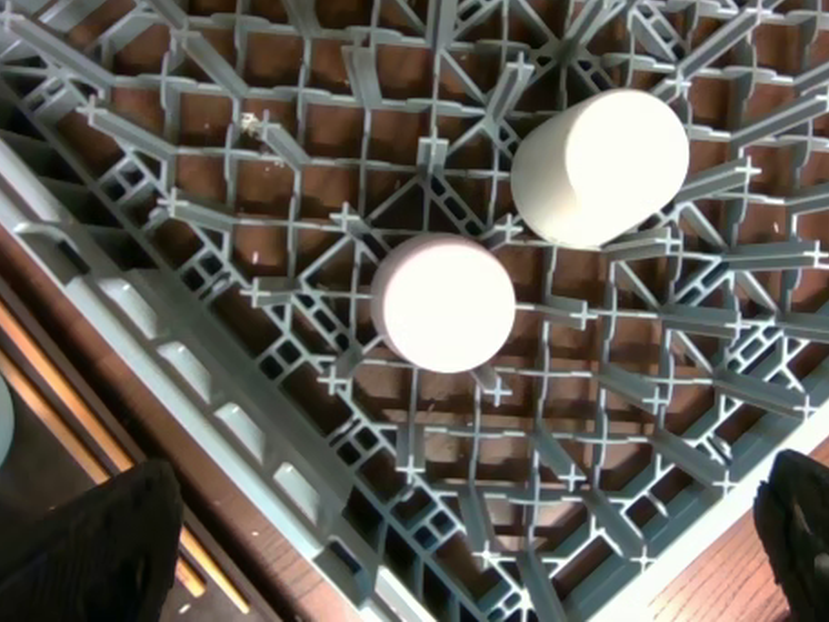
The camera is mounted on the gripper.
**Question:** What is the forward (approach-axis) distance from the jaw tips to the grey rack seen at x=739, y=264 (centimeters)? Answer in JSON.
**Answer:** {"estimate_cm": 25.0}

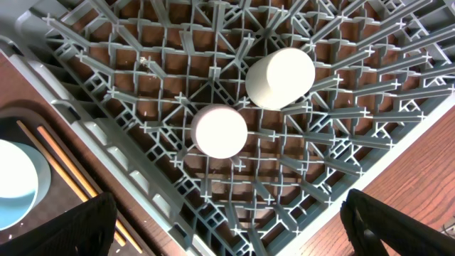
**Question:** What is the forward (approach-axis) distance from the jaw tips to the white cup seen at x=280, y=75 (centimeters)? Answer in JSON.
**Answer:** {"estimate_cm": 18.7}

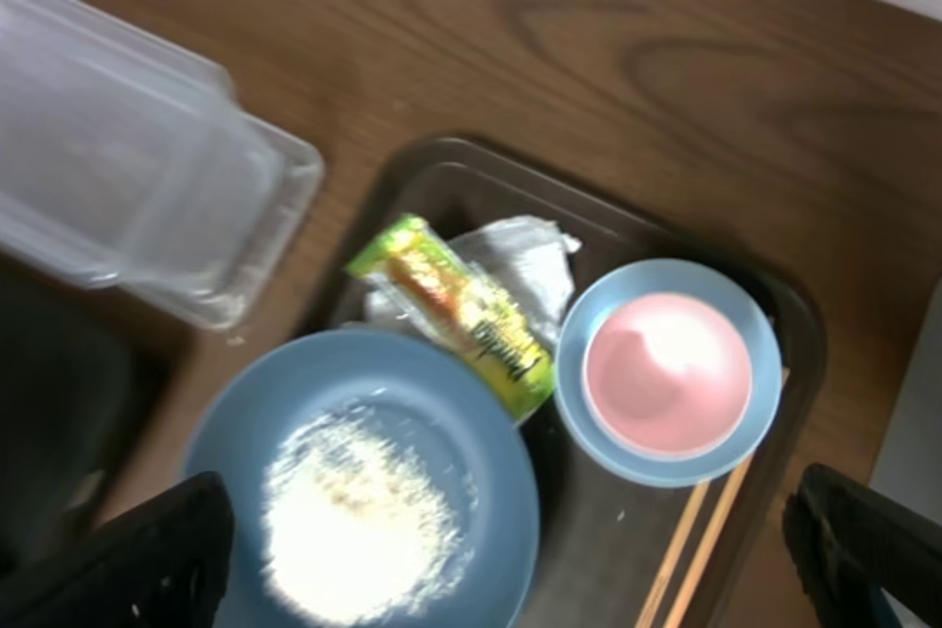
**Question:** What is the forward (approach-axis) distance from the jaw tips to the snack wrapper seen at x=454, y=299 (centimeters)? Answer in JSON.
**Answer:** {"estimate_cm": 23.3}

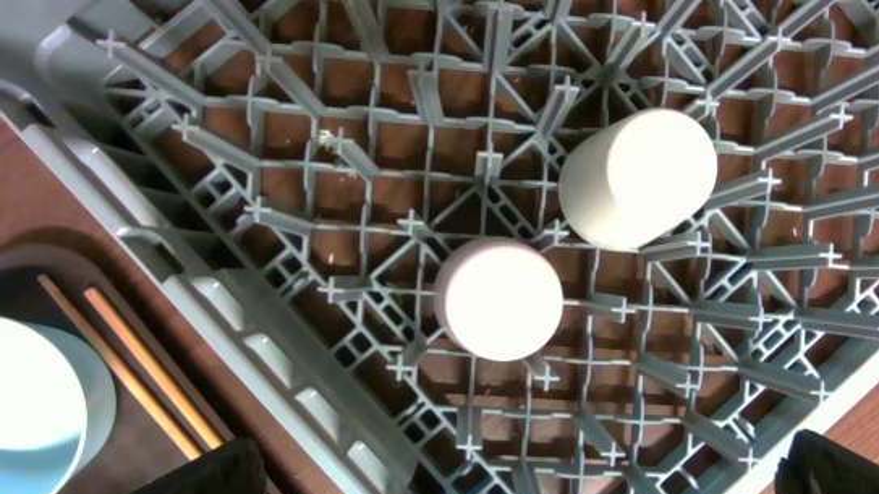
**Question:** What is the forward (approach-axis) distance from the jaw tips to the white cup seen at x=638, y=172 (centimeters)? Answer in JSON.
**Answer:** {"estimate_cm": 18.7}

